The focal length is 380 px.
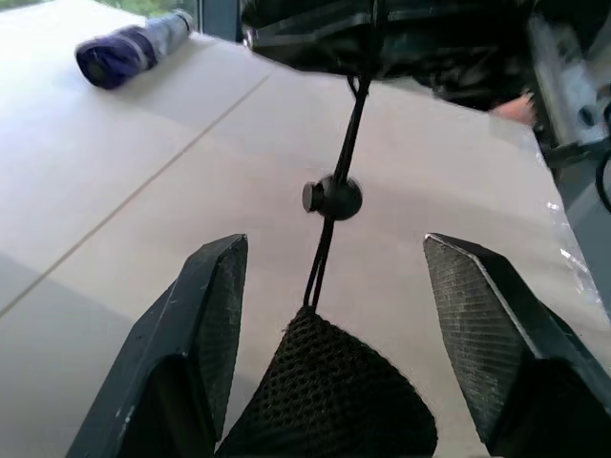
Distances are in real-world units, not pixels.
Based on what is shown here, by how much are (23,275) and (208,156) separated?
175 millimetres

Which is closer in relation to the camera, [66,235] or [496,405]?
[496,405]

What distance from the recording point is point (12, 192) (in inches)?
11.01

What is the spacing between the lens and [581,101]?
3.99 inches

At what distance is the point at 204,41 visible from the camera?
536 mm

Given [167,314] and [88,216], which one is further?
[88,216]

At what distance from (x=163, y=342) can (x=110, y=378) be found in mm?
10

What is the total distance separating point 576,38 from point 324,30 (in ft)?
0.234

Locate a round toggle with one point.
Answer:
(333,197)

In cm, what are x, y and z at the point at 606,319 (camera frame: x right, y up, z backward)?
(22.8, -6.7, -28.1)

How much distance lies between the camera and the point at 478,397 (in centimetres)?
7.2

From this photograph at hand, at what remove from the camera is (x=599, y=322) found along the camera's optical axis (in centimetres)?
27.6

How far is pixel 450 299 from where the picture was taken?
3.44 inches

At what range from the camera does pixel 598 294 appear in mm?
300

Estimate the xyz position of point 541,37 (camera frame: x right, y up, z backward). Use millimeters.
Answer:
(66, 54, -104)

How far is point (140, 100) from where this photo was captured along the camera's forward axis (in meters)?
0.392

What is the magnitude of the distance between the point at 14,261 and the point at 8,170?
0.101m
